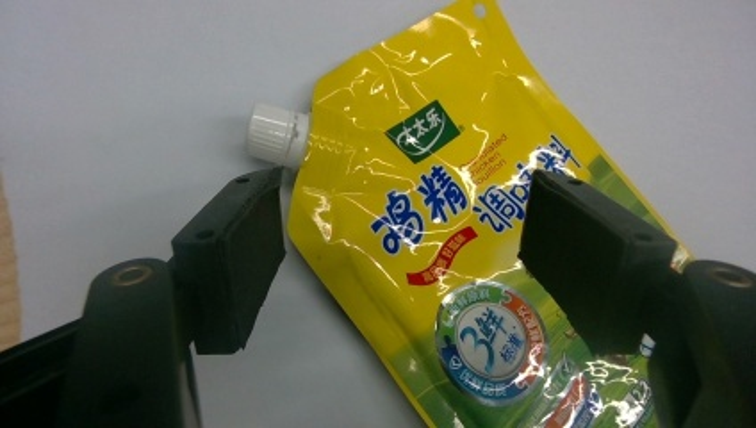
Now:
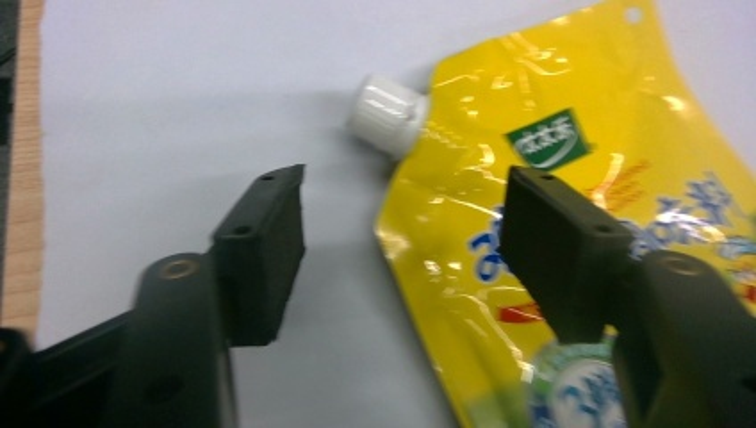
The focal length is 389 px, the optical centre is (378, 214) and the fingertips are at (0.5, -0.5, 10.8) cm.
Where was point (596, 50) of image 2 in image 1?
[453, 48]
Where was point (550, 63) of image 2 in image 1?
[415, 64]
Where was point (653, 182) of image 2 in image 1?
[511, 151]
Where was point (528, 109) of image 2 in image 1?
[401, 107]
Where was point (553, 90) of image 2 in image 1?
[421, 86]
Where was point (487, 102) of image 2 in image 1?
[365, 107]
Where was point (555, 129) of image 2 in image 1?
[426, 120]
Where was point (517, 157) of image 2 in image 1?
[400, 150]
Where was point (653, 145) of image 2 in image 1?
[509, 119]
